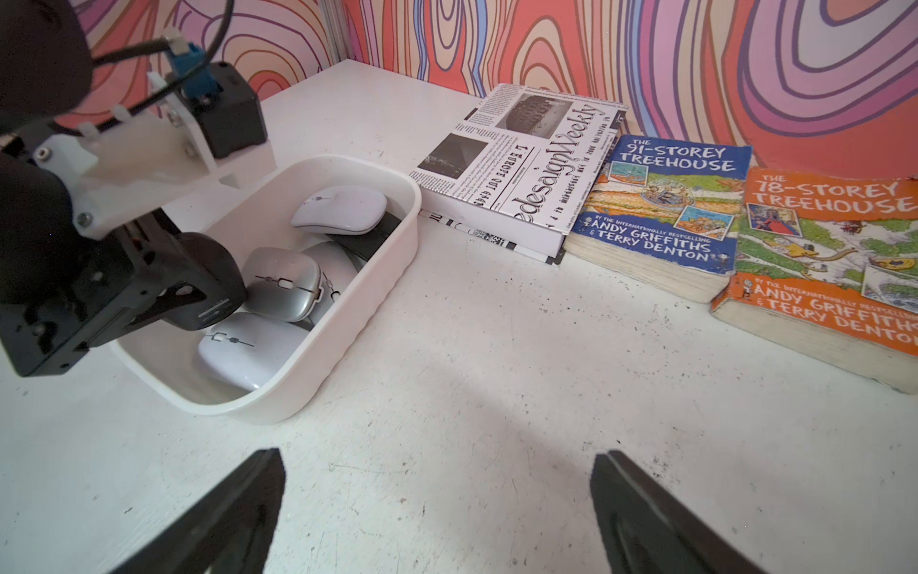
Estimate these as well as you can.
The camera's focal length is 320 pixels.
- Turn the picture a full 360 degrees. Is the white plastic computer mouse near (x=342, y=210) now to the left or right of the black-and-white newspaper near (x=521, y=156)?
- left
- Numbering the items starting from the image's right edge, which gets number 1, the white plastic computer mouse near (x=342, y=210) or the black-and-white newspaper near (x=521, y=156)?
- the black-and-white newspaper
